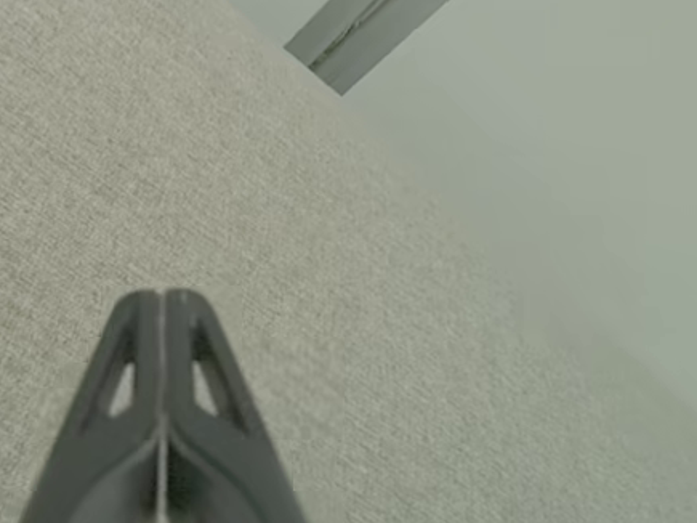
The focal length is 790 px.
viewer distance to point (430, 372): 0.317m
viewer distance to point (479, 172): 0.852m
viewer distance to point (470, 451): 0.305m
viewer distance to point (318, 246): 0.308m
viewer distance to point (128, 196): 0.238m
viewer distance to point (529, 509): 0.313m
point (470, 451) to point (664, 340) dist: 0.766m
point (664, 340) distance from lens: 1.006m
